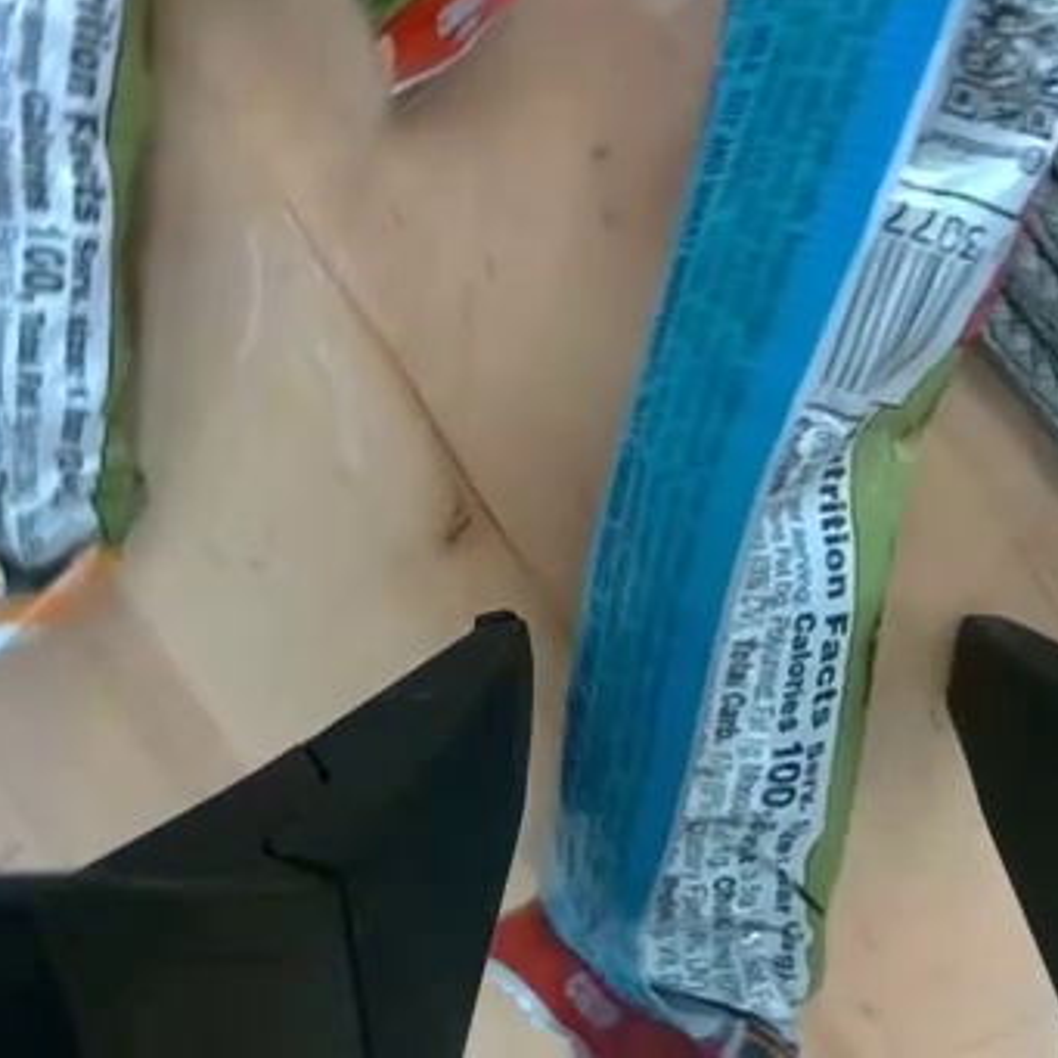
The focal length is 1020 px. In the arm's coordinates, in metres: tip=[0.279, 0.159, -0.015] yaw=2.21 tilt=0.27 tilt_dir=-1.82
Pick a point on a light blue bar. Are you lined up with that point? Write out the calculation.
Light blue bar: pixel (758, 532)
Going straight down, the gripper lands at: (774, 669)
Gap right in the image ≈ 0.000 m
Gap up in the image ≈ 0.019 m
Image right, in the arm's axes = (cos(yaw), sin(yaw)) = (cos(2.21), sin(2.21)) = (-0.597, 0.803)
Image up, in the arm's axes = (-sin(yaw), cos(yaw)) = (-0.803, -0.597)
Move = gap right × image right + gap up × image up = 0.000 × (-0.597, 0.803) + 0.019 × (-0.803, -0.597) = (-0.015, -0.011) m
Goal = tip + move = (0.279, 0.159) + (-0.015, -0.011) = (0.264, 0.148) m
Length of the move = √((-0.015)² + (-0.011)²) = 0.019 m
Lined up (within 0.02 m)? 0.019 < 0.02, so yes
